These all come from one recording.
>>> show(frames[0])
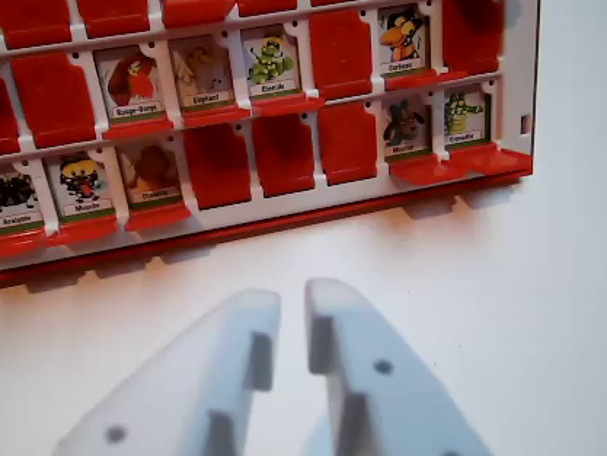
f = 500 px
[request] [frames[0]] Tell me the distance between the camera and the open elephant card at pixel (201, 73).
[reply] Approximately 9 in.
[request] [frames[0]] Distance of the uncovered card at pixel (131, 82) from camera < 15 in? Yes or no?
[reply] yes
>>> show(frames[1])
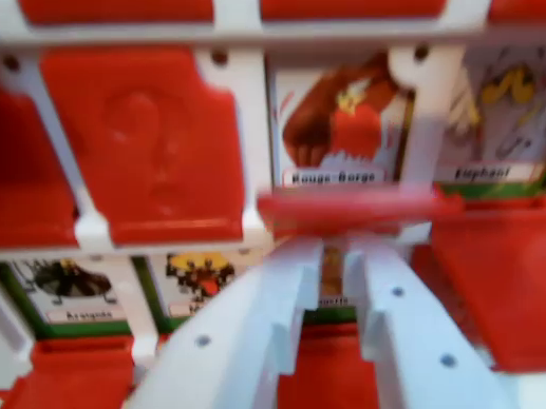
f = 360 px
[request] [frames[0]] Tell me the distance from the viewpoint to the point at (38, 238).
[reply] I'd estimate 8 in.
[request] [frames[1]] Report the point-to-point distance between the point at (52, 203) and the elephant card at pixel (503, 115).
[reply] Just about 3 in.
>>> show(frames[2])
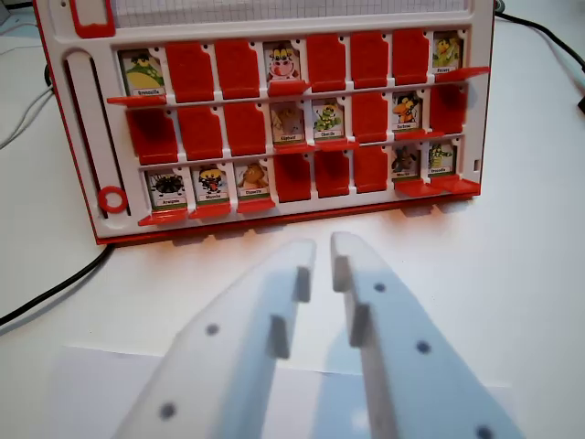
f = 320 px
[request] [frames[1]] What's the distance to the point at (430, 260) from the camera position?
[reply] Around 3 in.
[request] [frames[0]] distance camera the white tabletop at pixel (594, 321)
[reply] It's about 10 in away.
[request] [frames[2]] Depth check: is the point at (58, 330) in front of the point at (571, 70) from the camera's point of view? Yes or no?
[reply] yes
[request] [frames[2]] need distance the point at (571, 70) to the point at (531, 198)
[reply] Around 7 in, point to point.
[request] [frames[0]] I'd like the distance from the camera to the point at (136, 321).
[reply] About 9 in from the camera.
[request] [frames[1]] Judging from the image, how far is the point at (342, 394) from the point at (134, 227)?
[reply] Just about 2 in.
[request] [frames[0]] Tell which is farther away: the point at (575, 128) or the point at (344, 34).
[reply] The point at (575, 128) is the more distant one.
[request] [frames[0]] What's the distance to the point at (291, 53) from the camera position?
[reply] About 9 in.
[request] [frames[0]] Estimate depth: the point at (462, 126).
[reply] I'd estimate 10 in.
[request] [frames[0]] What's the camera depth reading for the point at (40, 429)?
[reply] The point at (40, 429) sits about 8 in away.
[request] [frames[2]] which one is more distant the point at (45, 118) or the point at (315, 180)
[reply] I think the point at (45, 118).
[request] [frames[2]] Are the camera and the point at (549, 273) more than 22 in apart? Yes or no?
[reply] no
